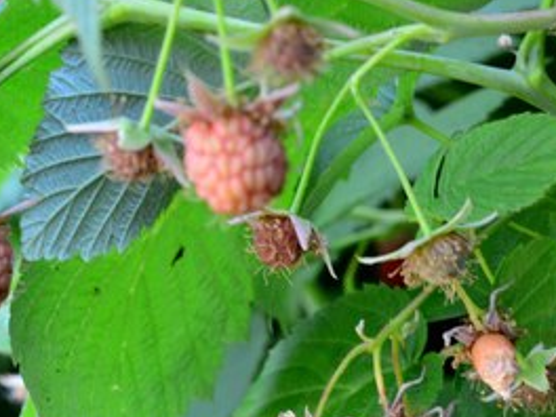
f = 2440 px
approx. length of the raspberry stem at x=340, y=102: 37 millimeters.
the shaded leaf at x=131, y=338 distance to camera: 474 millimeters.
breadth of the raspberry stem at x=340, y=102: 2 millimeters.
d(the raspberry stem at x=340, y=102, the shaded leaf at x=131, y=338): 71 millimeters.
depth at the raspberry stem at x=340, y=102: 431 millimeters.
